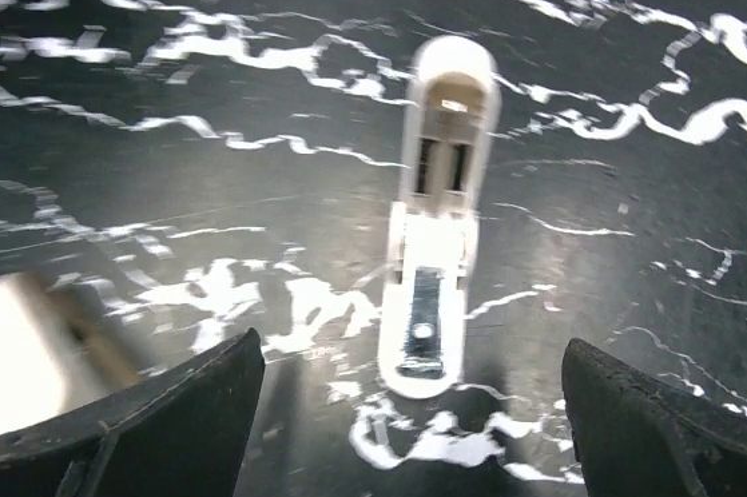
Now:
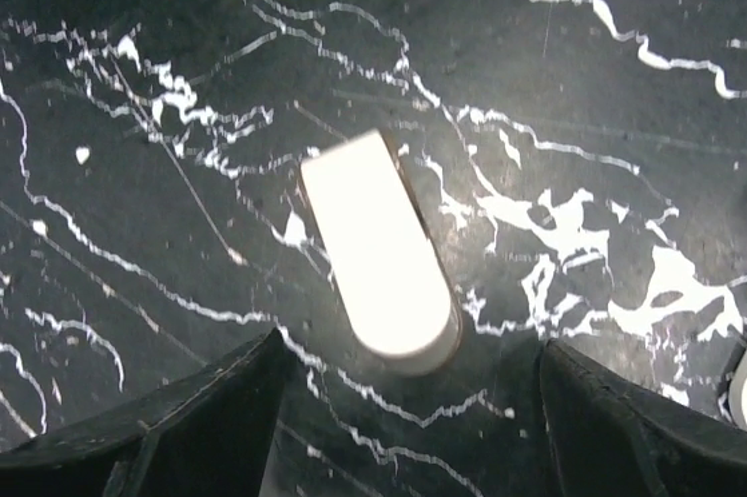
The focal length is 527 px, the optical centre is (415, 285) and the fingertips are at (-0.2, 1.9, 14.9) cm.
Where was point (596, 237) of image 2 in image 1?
[244, 289]
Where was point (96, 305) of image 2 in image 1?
out of view
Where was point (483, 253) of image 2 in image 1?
[151, 335]
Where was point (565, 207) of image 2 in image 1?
[210, 276]
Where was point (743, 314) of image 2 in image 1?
[376, 305]
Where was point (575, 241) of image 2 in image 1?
[230, 298]
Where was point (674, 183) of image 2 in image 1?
[289, 228]
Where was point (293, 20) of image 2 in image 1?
out of view
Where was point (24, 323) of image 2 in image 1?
out of view
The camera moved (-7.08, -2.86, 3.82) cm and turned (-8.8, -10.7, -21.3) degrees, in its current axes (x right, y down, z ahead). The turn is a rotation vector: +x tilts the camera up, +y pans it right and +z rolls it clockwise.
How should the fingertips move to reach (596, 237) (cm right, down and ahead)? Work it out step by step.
Same point in image 1: (244, 289)
Lens distortion: small
Corrected for the turn = (244, 289) rotated by (8.8, 10.7, 21.3) degrees = (368, 167)
Disparity in x = 368 − 596 = -228 px
Pixels from centre = 368 − 415 = -47 px
Depth = (focal length × move right − pixels from centre × move ahead) / disparity = (527 × (-7.08) − (-47) × 3.82) / (-228) = (-3731.16 − (-179.54)) / (-228) = -3551.62 / (-228) = 15.6 cm
Right of the camera = (x − centre x) × depth / focal length = (596 − 415) × 15.6 / 527 = 5.4 cm
Down from the camera = (y − centre y) × depth / focal length = (237 − 285) × 15.6 / 527 = -1.4 cm
Offset = (right, down, depth) − fingertips = (5.4, -1.4, 15.6) − (-0.2, 1.9, 14.9) = (5.6, -3.3, 0.7) cm
Would closing now pinch that exact spot? no
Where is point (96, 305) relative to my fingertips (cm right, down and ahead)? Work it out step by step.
Same point in image 1: out of view, so can't triangulate
Depth ≈ 16.2 cm
Right of the camera = (x − centre x) × depth / focal length = (96 − 415) × 16.2 / 527 = -9.8 cm
Down from the camera = (y − centre y) × depth / focal length = (305 − 285) × 16.2 / 527 = 0.6 cm
Offset = (right, down, depth) − fingertips = (-9.8, 0.6, 16.2) − (-0.2, 1.9, 14.9) = (-9.6, -1.3, 1.3) cm
Would closing now pinch that exact spot? no
